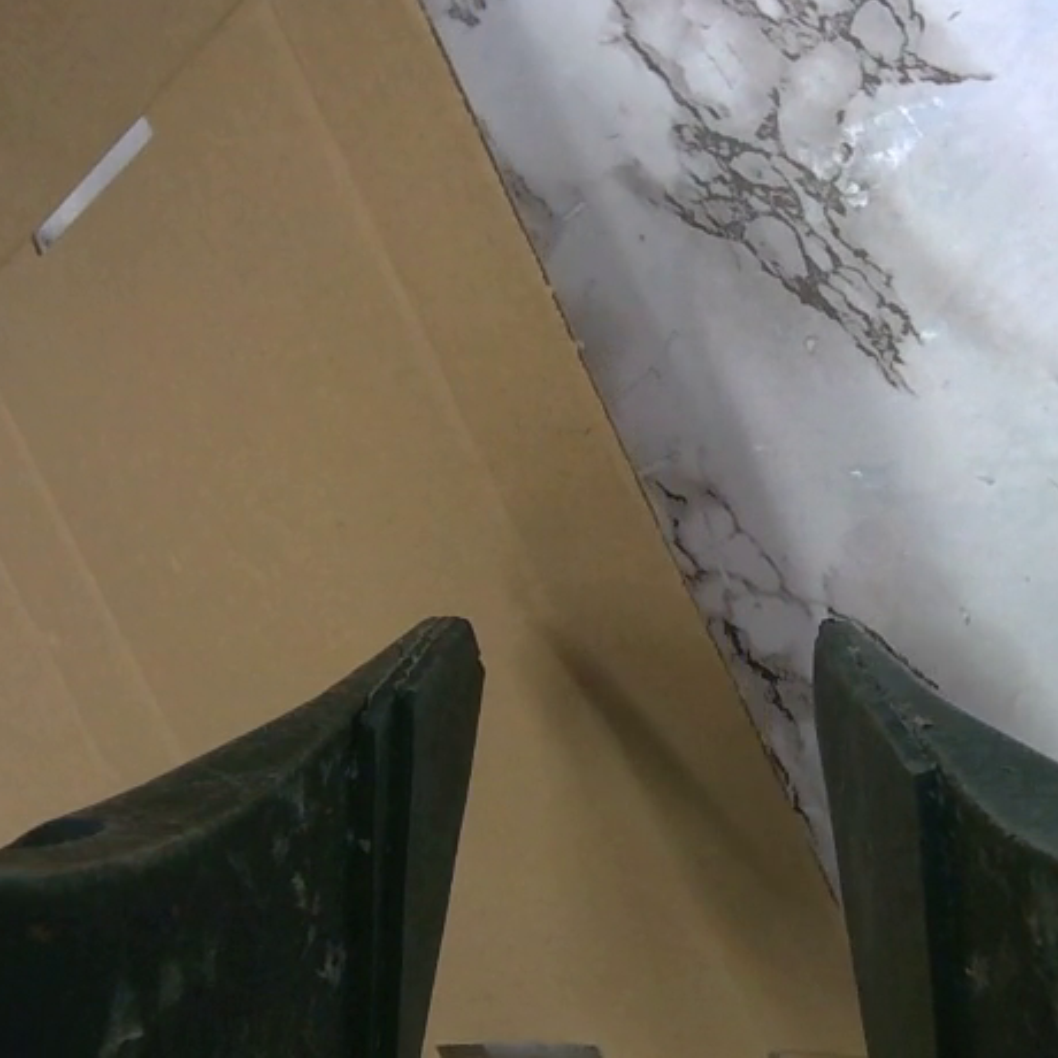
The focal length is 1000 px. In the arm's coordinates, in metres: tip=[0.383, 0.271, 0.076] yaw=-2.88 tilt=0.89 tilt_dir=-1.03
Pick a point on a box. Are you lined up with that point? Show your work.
Box: at (93, 504)
Going straight down, the gripper lands at: (678, 623)
Gap right in the picture ~ -0.136 m
Gap up in the picture ~ 0.020 m
Picture right, in the arm's axes = (cos(yaw), sin(yaw)) = (cos(-2.88), sin(-2.88)) = (-0.966, -0.259)
Picture up, in the arm's axes = (-sin(yaw), cos(yaw)) = (0.259, -0.966)
Move = gap right * picture right + gap up * picture up = -0.136 * (-0.966, -0.259) + 0.020 * (0.259, -0.966) = (0.137, 0.016) m
Target = tip + move = (0.383, 0.271) + (0.137, 0.016) = (0.520, 0.287) m
Length of the move = sqrt(0.137**2 + 0.016**2) = 0.138 m
Lined up (within 0.02 m)? 0.138 >= 0.02, so no
